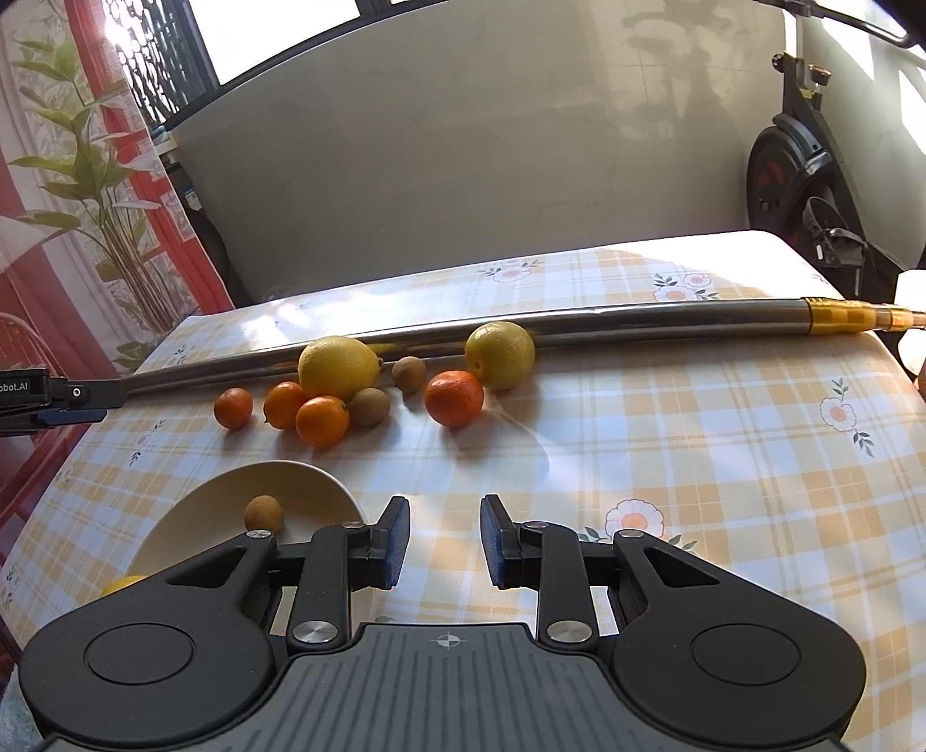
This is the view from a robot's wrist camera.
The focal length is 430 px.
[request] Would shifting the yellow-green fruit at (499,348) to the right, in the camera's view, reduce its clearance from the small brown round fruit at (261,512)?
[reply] No
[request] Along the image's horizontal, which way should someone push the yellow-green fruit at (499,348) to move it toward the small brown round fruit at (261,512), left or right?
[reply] Left
